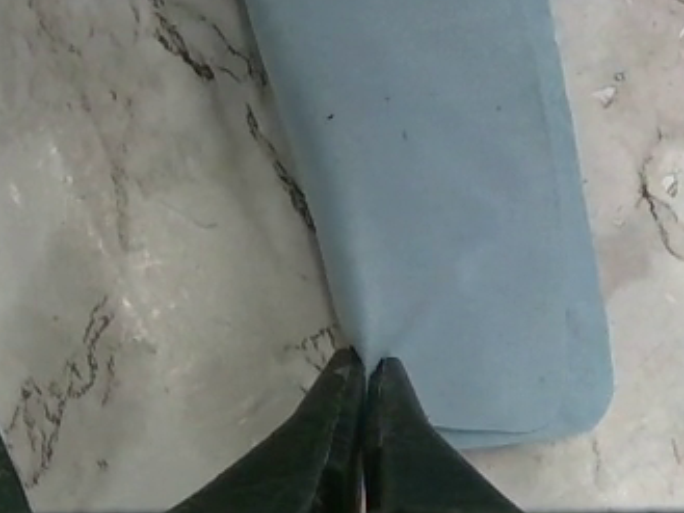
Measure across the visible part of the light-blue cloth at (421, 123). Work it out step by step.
True size ≈ 6.0 cm
Endpoints: (293, 148), (564, 97)
Apparent size = √((564 - 293)² + (148 - 97)²) = 276 px
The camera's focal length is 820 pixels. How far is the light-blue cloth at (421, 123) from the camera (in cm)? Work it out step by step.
Depth = focal length · true size / apparent size = 820 · 6.0 / 276 = 17.8 cm
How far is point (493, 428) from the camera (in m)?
0.17
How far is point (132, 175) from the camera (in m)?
0.18
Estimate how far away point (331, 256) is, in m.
0.17
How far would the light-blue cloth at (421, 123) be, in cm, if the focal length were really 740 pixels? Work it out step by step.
Depth = focal length · true size / apparent size = 740 · 6.0 / 276 = 16.1 cm
